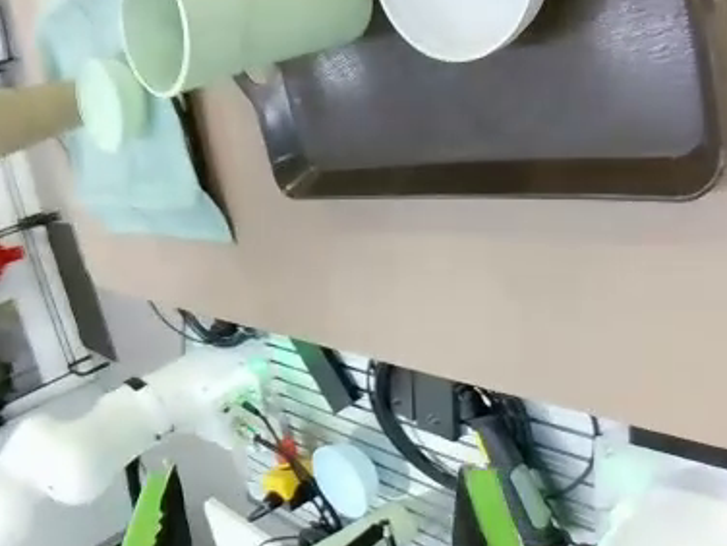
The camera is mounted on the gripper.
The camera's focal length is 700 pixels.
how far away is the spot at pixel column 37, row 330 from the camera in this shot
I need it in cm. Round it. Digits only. 396
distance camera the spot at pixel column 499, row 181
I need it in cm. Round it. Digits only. 44
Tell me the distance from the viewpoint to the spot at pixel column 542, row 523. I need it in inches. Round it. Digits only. 28
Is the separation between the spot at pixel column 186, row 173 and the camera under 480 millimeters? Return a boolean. false
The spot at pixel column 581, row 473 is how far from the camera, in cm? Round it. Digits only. 69
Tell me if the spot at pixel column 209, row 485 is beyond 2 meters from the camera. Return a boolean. true
